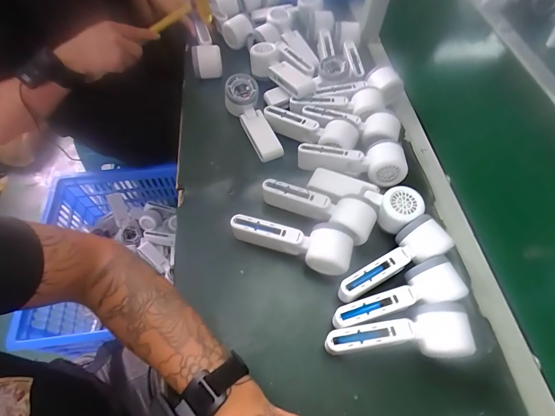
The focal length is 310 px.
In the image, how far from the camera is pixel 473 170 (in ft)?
3.758

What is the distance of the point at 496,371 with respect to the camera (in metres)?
0.373

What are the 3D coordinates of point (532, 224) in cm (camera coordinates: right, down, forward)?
(96.4, 6.4, 118.4)

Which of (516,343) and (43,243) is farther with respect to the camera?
(516,343)

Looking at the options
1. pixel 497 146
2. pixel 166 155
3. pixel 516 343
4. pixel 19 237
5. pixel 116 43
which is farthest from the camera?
pixel 497 146

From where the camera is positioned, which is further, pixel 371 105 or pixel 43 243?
pixel 371 105

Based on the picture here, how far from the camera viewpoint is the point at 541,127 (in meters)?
1.024

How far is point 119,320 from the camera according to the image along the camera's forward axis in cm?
32.0

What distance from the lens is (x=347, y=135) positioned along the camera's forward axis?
518 millimetres

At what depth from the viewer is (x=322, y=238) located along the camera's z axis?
405 mm

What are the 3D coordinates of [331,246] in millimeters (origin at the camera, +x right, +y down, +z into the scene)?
(68, 48, 394)

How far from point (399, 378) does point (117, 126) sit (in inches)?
33.82

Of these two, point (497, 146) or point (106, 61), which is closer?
point (106, 61)

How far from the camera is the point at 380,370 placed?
0.369m

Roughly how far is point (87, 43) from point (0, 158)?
3.531 ft

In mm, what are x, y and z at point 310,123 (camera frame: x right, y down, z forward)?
(54, -139, 515)

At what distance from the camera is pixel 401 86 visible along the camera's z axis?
0.563 metres

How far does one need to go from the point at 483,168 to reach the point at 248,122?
3.273ft

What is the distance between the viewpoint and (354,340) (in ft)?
1.180

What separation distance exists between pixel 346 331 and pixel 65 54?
1.996 feet

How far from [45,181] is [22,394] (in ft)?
4.334

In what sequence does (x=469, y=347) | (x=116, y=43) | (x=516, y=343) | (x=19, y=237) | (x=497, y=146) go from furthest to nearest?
(x=497, y=146)
(x=116, y=43)
(x=516, y=343)
(x=469, y=347)
(x=19, y=237)

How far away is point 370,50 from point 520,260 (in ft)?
3.599
